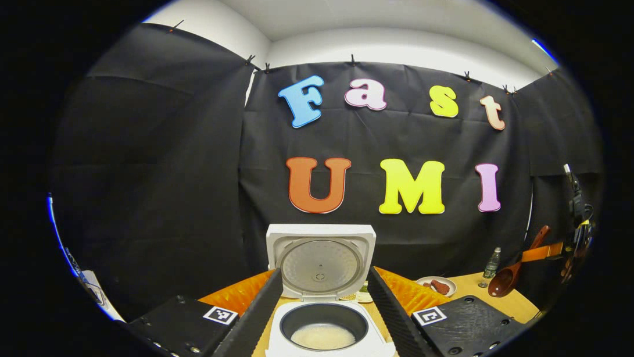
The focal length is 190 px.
In this image, the depth of the point at (375,146) is roughly 35.0 inches.
Measured in 3D, the distance from the point at (414,62) to the point at (457,184) is 37.0 inches.
The camera depth at the point at (406,235) is 32.1 inches.
Looking at the point at (414,62) and the point at (457,184), the one further back is the point at (414,62).
